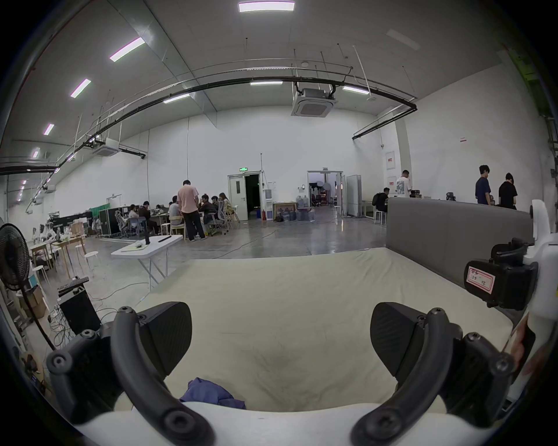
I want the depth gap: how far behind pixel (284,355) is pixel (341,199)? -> 6.81 m
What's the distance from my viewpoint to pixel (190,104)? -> 5.07 m
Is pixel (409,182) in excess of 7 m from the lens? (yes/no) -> no
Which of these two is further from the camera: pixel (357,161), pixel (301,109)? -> pixel (357,161)
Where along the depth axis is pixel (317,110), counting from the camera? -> 3.57 m
